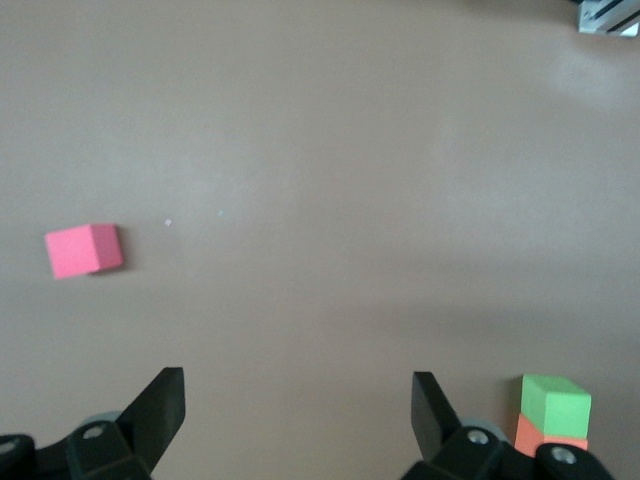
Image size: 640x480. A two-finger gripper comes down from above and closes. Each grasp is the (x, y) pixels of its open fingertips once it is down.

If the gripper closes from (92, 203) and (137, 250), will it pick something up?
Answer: No

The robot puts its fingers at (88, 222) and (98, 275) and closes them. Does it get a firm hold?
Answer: Yes

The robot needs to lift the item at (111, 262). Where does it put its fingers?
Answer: [[65, 226], [108, 275]]

